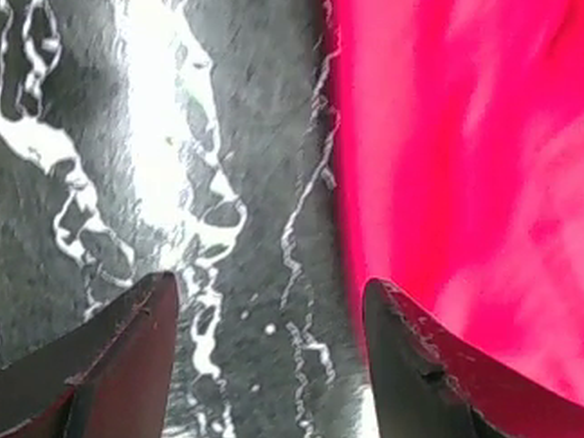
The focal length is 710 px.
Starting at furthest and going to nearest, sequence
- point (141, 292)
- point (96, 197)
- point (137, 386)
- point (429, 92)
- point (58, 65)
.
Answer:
point (429, 92) > point (96, 197) > point (58, 65) > point (141, 292) > point (137, 386)

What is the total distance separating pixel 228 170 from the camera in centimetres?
27.9

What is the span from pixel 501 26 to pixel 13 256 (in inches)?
8.61

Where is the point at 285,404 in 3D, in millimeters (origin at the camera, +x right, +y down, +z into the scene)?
(-3, 87, 333)

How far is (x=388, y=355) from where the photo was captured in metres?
0.122

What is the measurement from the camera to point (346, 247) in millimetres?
315

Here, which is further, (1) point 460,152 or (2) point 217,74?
(1) point 460,152

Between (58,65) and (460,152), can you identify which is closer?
(58,65)

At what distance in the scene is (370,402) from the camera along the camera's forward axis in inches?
13.90

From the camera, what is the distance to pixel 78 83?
24.5 centimetres

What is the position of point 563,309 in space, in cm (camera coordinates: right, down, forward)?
(14.3, 4.8, 37.5)

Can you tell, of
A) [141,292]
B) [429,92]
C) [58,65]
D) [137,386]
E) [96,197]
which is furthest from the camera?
[429,92]

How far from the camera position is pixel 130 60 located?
24.9cm

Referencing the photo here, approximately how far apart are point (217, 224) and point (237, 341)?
0.188ft

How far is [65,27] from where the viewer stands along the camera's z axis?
23.7 centimetres

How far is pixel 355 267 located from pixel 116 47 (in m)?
0.143

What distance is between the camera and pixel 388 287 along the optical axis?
14.0 cm

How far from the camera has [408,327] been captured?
11.2 centimetres

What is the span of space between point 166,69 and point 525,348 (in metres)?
0.240

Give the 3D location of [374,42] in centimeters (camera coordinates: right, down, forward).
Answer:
(3.3, -7.0, 27.9)

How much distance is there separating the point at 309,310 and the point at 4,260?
0.132 metres

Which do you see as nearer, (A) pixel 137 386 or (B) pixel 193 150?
(A) pixel 137 386

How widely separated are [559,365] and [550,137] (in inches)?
5.17
